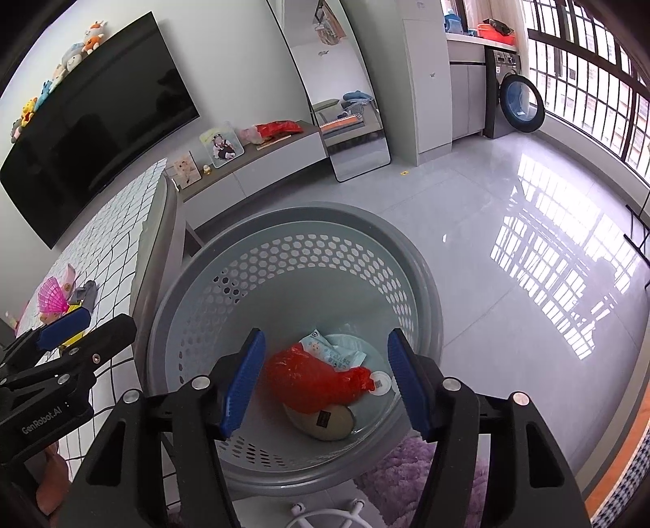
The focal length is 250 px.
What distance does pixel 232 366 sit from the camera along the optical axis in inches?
3.35

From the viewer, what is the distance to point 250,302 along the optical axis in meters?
0.323

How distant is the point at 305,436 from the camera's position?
0.324 metres

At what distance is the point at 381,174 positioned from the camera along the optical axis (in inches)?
57.78

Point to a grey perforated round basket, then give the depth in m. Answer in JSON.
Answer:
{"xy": [325, 211], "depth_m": 0.243}

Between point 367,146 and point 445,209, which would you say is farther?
point 367,146

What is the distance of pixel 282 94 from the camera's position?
3.884 ft

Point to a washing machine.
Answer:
[520, 105]

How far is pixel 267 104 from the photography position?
120.2 centimetres

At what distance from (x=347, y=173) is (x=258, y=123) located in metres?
0.647

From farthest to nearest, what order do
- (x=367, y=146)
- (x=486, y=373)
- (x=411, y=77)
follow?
(x=367, y=146) → (x=411, y=77) → (x=486, y=373)

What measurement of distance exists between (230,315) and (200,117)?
136.9 cm

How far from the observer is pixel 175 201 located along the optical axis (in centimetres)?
35.8

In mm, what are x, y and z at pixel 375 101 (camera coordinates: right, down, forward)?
(310, -1109, 1271)

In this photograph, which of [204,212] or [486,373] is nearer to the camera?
[486,373]

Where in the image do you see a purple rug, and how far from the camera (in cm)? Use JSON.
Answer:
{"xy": [406, 470], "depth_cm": 25.8}

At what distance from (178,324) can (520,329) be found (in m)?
1.037

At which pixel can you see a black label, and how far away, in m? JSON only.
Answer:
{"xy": [325, 423], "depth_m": 0.315}

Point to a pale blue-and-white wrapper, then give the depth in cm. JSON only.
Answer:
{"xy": [333, 349], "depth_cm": 39.4}

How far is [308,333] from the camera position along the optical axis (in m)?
0.420

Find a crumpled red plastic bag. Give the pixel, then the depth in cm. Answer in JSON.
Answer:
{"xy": [309, 382], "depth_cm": 31.6}

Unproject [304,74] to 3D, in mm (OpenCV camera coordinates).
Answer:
(-120, -1114, 1033)

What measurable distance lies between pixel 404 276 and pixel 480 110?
6.903 feet
